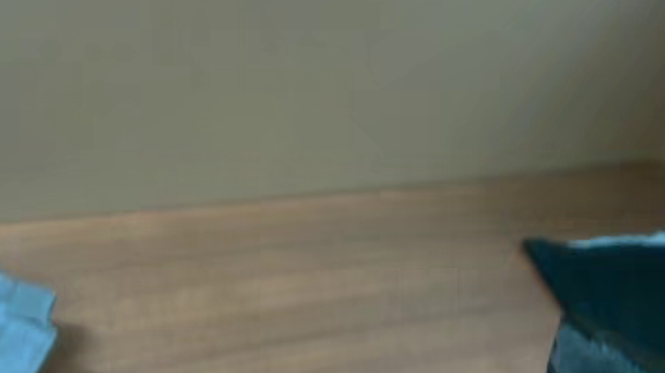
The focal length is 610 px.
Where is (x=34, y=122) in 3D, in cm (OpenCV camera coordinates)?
(-32.2, -6.8, 62.0)

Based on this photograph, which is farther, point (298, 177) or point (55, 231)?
point (298, 177)

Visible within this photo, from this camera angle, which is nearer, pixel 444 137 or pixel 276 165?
pixel 276 165

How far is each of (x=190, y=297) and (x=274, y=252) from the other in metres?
0.124

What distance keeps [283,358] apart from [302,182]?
0.264 meters

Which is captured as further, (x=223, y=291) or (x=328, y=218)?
(x=328, y=218)

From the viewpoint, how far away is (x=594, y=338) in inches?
3.57

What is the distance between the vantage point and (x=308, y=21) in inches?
26.00

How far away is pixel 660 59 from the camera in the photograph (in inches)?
36.06

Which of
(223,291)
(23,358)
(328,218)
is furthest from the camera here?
(328,218)

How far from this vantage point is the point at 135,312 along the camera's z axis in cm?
63.3

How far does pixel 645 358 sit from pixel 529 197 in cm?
88.5

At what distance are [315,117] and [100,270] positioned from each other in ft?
1.026

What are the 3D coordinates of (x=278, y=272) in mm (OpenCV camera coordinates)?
(-65, 99, 718)

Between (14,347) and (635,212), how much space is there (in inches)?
33.51

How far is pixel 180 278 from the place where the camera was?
680 mm

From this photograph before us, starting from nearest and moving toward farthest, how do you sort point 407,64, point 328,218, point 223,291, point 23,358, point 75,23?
1. point 23,358
2. point 75,23
3. point 223,291
4. point 407,64
5. point 328,218

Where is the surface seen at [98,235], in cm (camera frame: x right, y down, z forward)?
(-28.0, 5.9, 70.5)

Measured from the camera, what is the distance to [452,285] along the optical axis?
29.89 inches

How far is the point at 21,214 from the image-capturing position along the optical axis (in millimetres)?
692

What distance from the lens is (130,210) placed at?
2.450 feet

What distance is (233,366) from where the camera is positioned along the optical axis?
609 mm

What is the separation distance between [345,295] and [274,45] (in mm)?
294
